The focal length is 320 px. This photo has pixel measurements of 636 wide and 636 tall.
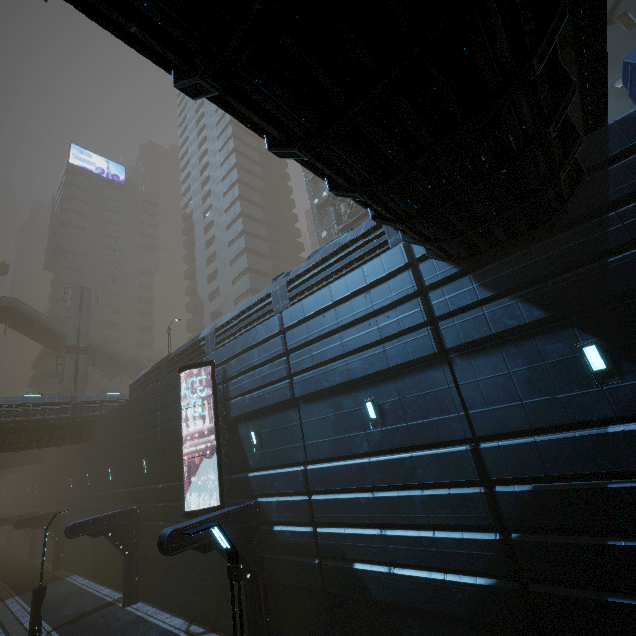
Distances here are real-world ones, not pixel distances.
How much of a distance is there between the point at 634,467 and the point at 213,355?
1550cm

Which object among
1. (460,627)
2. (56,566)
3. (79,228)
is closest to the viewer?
(460,627)

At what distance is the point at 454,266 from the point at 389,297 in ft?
6.90

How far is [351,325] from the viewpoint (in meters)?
11.0

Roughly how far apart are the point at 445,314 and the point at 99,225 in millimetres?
70990

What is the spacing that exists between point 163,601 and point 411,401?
18.2m

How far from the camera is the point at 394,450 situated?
9.55 m

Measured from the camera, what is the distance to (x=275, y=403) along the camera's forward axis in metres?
12.8

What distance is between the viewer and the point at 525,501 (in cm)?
692

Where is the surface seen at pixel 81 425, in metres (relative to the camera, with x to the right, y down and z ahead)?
(-20.14, 9.20, 27.14)

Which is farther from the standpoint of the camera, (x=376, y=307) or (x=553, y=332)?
(x=376, y=307)

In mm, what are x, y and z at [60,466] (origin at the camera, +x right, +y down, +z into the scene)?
(-27927, 16089, 34438)

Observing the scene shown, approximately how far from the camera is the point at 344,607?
969 cm

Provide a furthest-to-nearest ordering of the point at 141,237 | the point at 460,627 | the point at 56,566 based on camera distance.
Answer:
the point at 141,237, the point at 56,566, the point at 460,627

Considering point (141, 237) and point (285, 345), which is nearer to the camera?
point (285, 345)

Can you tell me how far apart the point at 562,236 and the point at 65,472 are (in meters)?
45.4

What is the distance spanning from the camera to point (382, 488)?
30.4ft

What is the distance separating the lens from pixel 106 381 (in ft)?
166

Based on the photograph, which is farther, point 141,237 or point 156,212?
point 156,212

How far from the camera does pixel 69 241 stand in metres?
55.6

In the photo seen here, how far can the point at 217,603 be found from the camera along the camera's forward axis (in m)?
13.8

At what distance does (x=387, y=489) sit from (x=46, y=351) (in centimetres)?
5597

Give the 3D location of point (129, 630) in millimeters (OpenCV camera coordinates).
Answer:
(-8929, 14819, 15078)
